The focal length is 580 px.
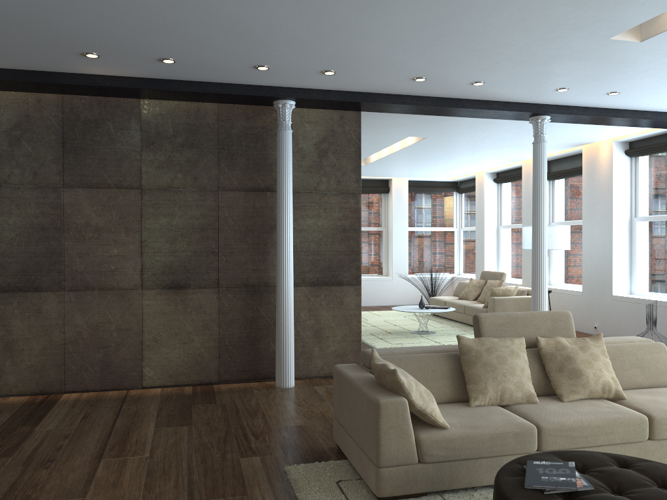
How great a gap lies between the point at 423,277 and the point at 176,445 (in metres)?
9.02

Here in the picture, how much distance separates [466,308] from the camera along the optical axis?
10151 mm

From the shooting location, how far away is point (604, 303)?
8.91 meters

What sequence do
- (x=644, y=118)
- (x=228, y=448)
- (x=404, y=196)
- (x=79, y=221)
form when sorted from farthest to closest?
(x=404, y=196) > (x=644, y=118) > (x=79, y=221) > (x=228, y=448)

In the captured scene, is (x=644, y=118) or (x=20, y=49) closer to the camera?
(x=20, y=49)

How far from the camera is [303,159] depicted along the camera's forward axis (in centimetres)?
617

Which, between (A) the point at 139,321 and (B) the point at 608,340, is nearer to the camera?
(B) the point at 608,340

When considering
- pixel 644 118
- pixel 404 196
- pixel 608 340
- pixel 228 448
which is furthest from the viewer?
pixel 404 196

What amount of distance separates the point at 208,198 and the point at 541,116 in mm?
3800

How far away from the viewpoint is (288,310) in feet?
19.1

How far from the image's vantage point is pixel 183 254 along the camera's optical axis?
587 centimetres

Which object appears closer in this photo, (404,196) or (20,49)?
(20,49)

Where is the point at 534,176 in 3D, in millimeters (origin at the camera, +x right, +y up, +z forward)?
(2292, 836, 6590)

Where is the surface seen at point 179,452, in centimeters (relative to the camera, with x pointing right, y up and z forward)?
(-107, -141, 402)

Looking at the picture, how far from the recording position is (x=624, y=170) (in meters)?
8.77

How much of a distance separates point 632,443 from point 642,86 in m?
3.72

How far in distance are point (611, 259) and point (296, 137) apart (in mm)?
5464

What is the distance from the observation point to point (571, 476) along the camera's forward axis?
262 centimetres

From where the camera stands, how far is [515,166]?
11575 mm

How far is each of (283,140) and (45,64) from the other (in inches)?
86.6

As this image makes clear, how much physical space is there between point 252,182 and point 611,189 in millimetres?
5746

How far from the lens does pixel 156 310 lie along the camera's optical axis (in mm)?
5813

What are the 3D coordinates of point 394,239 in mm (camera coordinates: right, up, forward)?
(1435, 238, 13610)
